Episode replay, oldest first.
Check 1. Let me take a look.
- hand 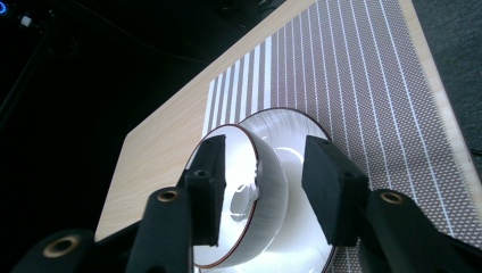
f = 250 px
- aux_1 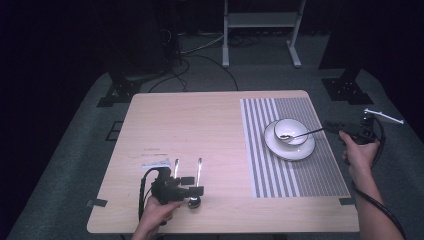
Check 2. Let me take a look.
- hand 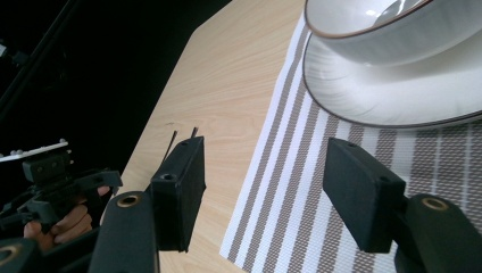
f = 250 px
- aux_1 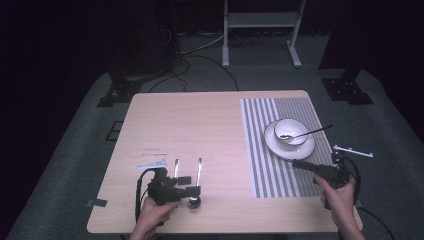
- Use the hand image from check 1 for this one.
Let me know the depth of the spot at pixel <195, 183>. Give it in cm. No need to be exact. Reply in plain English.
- Its depth is about 7 centimeters.
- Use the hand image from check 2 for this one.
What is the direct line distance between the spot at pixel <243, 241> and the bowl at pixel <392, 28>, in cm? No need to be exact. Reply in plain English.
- Close to 20 centimeters.
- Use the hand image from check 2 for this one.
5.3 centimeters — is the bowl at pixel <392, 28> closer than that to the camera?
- no
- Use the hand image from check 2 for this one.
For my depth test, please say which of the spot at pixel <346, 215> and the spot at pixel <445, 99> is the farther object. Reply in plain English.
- The spot at pixel <445, 99> is deeper.
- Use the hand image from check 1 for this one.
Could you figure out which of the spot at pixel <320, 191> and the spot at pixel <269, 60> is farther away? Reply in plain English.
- The spot at pixel <269, 60> is the farther one.
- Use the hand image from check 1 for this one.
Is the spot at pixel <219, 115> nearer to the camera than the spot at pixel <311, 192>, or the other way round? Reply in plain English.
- Pretty sure it's the spot at pixel <311, 192>.
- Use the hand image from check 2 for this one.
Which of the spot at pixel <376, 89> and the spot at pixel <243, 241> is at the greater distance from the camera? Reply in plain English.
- The spot at pixel <243, 241> sits farther back.
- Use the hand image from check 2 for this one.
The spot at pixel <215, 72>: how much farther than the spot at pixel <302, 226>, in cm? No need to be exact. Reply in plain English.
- It's 28 centimeters farther away.
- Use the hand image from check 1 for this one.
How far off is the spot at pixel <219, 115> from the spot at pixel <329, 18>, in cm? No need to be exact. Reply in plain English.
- About 20 centimeters apart.
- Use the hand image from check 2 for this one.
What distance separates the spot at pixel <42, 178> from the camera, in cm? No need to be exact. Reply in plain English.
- It's 35 centimeters away.
